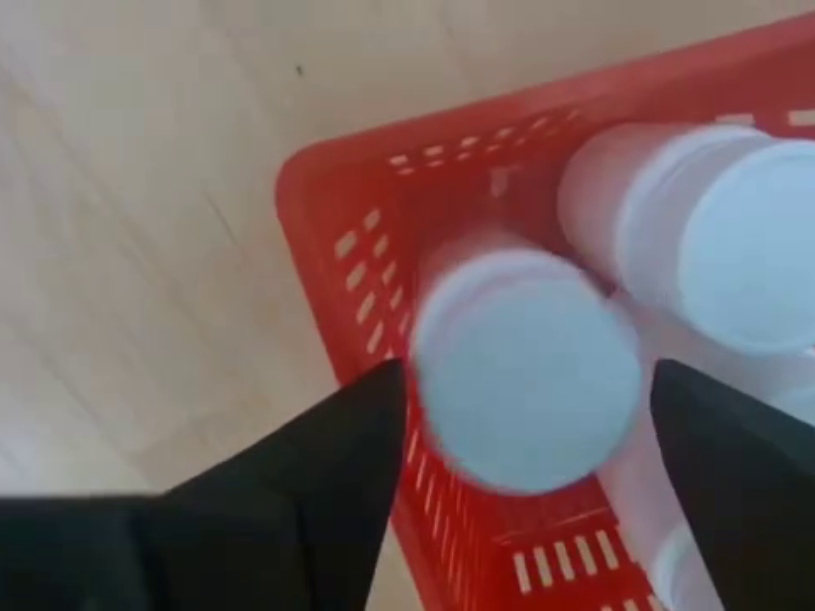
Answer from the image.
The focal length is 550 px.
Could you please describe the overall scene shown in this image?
A red plastic basket with slotted sides rests on a pale, wood-like surface and holds several containers with round white lids. The dark fingers of a gripper extend from the bottom of the view, on either side of one of the lids. The image is somewhat blurred.

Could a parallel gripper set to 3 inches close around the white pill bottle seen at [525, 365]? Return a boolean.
True

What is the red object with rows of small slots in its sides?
It is a plastic basket.

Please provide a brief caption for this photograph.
White-lidded containers in a basket

